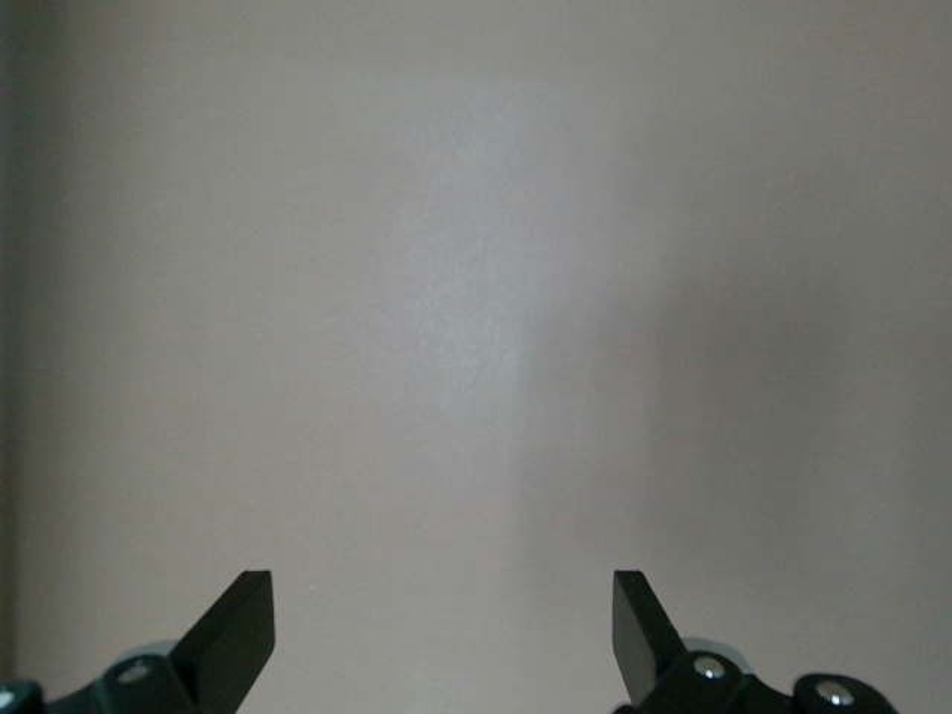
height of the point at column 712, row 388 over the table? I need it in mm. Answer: 0
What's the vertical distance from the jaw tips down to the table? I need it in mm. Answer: 243
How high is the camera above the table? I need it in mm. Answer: 398
